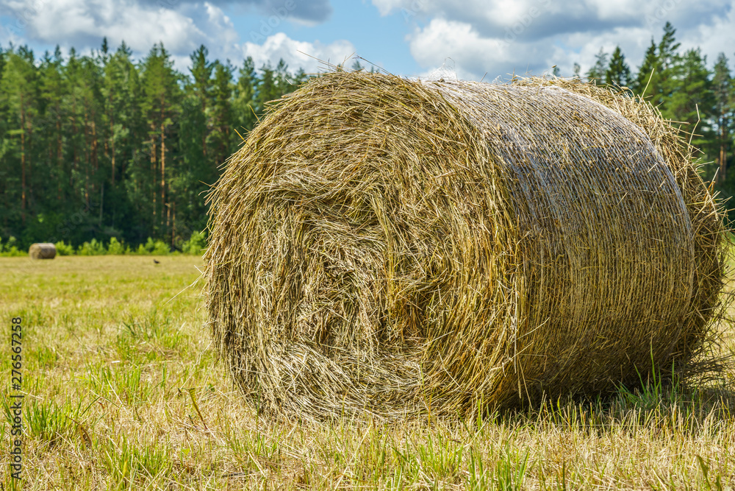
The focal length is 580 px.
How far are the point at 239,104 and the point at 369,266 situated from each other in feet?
147

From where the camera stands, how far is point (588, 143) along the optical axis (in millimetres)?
3803

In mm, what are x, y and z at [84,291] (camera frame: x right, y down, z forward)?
(-5133, 841, 10531)

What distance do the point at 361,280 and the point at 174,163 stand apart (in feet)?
144

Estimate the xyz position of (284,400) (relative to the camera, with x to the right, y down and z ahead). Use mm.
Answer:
(-599, 1124, 4203)

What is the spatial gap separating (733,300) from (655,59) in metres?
46.2

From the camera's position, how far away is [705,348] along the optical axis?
4426mm

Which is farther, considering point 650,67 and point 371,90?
point 650,67

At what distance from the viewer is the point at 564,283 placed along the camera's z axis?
128 inches

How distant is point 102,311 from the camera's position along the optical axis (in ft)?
25.1

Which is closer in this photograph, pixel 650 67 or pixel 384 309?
pixel 384 309

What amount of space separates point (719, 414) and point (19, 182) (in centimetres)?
4580

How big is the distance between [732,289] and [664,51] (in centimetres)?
4602

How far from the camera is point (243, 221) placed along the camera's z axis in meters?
4.39

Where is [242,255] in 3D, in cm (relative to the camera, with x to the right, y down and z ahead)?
(-94, 7, 436)

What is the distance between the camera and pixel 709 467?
8.93 feet

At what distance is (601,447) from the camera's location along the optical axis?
2.96 meters

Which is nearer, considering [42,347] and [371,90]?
[371,90]

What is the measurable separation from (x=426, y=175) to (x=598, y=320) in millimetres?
1345

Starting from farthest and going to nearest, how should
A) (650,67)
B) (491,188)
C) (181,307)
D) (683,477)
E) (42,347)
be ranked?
1. (650,67)
2. (181,307)
3. (42,347)
4. (491,188)
5. (683,477)

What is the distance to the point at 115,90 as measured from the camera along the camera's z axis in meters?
50.0

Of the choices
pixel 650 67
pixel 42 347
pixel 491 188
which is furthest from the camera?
pixel 650 67

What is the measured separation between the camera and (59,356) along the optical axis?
512 centimetres
